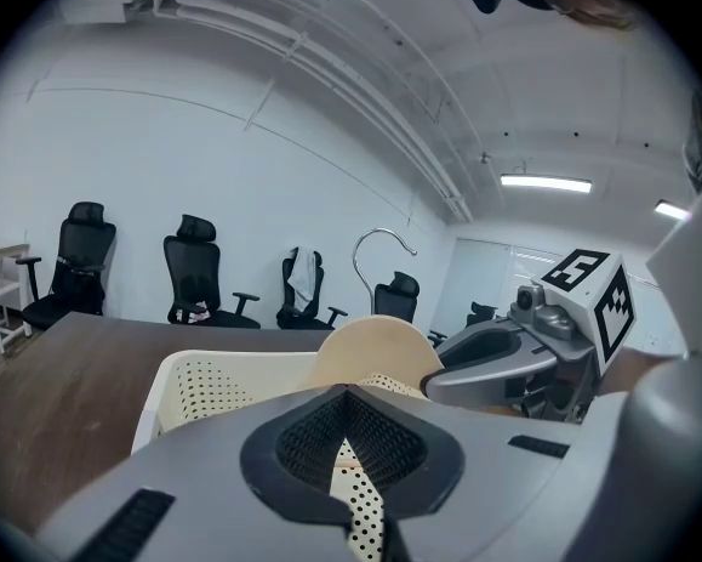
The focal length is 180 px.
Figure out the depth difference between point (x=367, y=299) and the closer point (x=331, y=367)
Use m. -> roughly 2.36 meters
